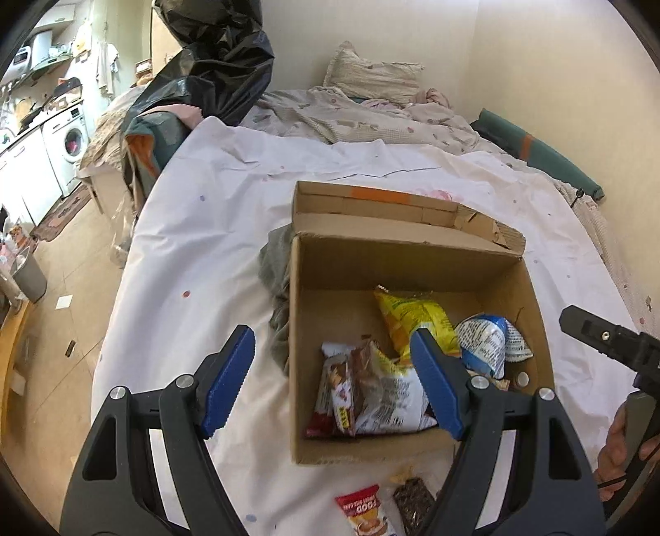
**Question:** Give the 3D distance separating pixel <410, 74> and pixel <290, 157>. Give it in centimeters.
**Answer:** 116.9 centimeters

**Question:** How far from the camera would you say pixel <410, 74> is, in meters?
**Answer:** 1.156 meters

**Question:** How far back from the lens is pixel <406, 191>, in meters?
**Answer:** 0.549 meters

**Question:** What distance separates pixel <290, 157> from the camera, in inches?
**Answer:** 24.4 inches

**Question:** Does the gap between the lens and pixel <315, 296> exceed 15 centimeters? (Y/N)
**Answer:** Y

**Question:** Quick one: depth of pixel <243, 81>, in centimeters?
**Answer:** 52.2 centimeters

